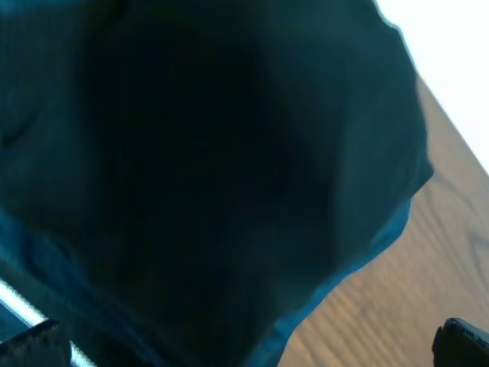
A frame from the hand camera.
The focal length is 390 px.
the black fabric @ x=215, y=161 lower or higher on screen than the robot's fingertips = higher
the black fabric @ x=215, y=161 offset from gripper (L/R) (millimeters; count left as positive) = 16
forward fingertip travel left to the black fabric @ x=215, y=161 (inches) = 4
